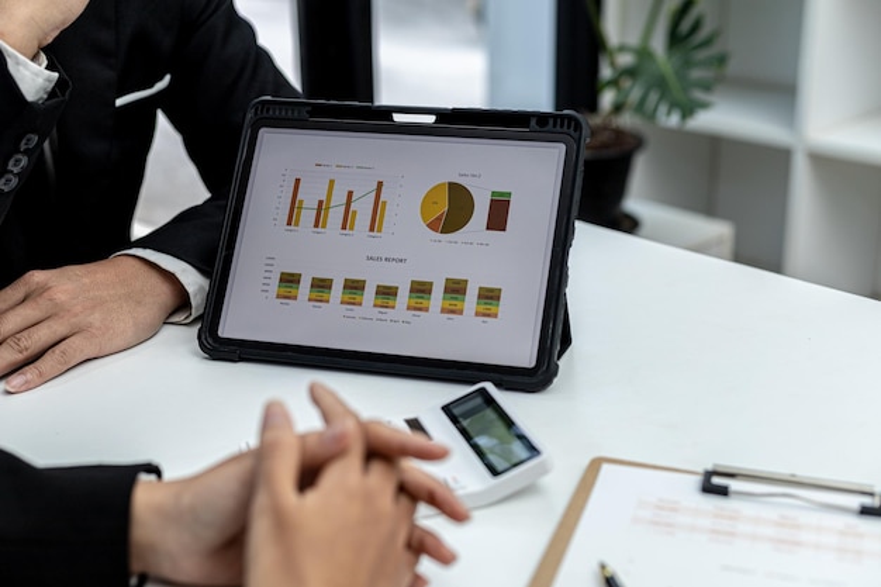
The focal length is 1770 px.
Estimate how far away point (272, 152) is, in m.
1.322
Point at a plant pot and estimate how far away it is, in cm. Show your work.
Pixel: (608, 178)
Edge pixels: (604, 225), (612, 128)
Apparent span = √((612 - 604)² + (225 - 128)²) = 97 px
Physical span ≈ 12.3 cm
Distance from the camera = focal length × physical span / apparent span = 1770 × 12.3 / 97 = 224.4 cm
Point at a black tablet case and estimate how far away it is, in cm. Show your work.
Pixel: (415, 128)
Edge pixels: (218, 252), (573, 218)
Apparent span = √((573 - 218)² + (252 - 218)²) = 357 px
Physical span ≈ 25.7 cm
Distance from the camera = focal length × physical span / apparent span = 1770 × 25.7 / 357 = 127.4 cm
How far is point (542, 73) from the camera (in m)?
2.629
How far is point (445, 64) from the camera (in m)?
2.720
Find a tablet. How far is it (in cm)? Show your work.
Pixel: (398, 242)
Edge pixels: (221, 251), (573, 231)
Apparent span = √((573 - 221)² + (251 - 231)²) = 353 px
Physical span ≈ 25.5 cm
Distance from the camera = focal length × physical span / apparent span = 1770 × 25.5 / 353 = 127.9 cm
